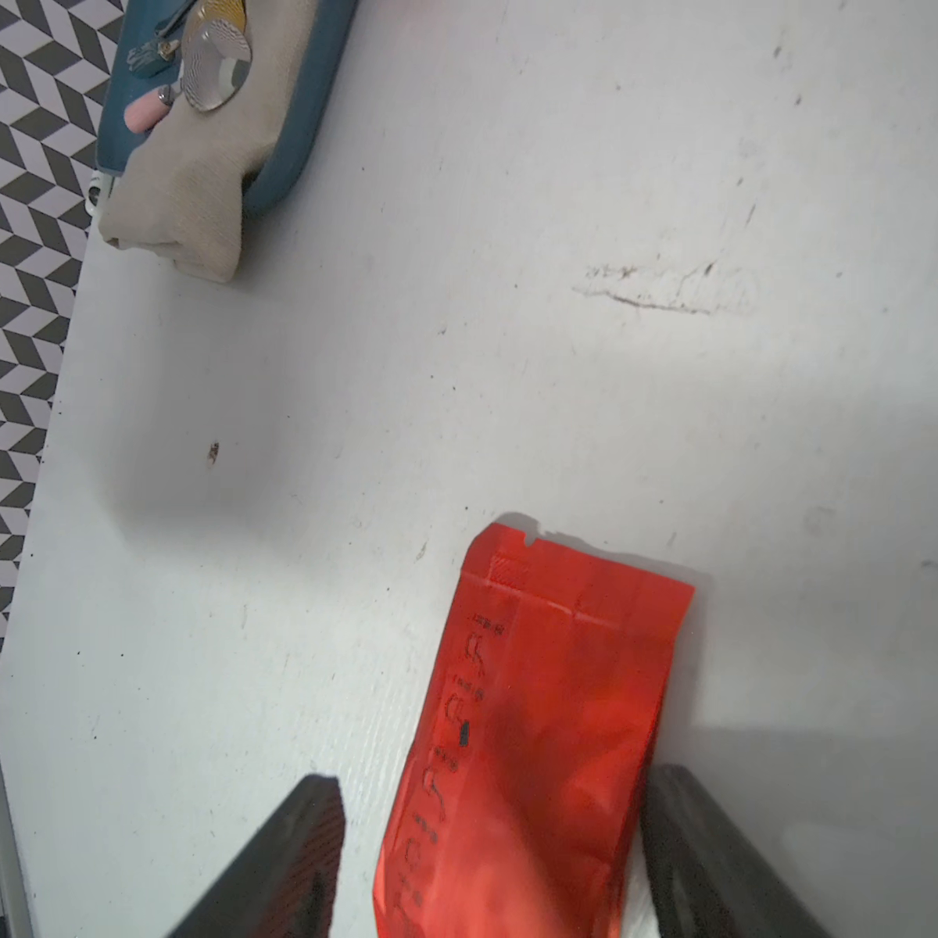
Operator check: the shiny red tea bag at column 556, row 689 left or right of TCP? -> right
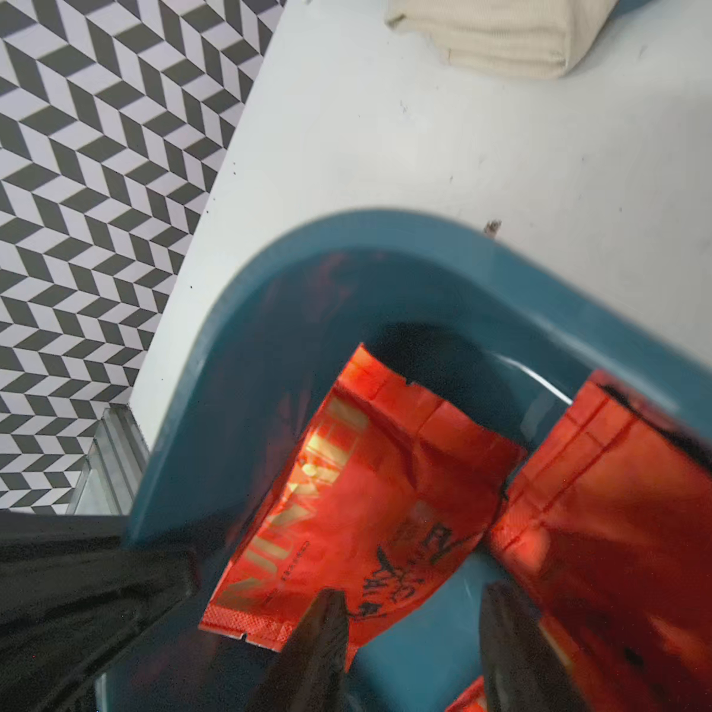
Operator check: the cloth at column 504, row 30 left or right of TCP? -> right
